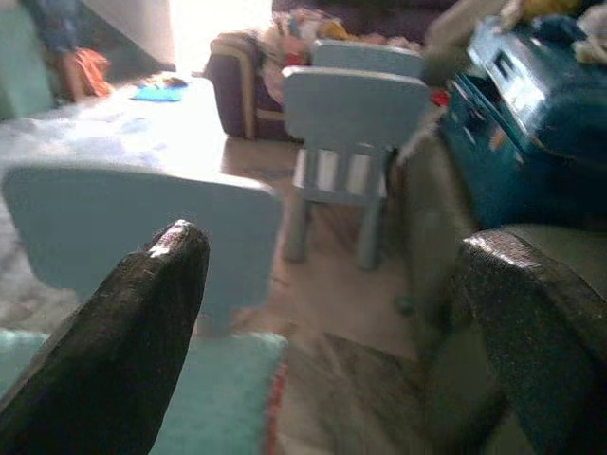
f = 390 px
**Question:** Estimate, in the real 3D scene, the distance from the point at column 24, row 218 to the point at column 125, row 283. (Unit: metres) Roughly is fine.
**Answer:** About 0.57 m, straight-line.

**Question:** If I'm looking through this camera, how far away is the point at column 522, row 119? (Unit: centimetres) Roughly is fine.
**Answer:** It's roughly 67 cm from the lens.

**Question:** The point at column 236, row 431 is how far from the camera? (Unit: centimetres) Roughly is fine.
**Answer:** Close to 42 cm.

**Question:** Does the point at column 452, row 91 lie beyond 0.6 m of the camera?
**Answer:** yep

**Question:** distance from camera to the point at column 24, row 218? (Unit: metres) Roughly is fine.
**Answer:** It's about 0.52 m away.

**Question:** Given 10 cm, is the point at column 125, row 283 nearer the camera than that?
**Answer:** yep

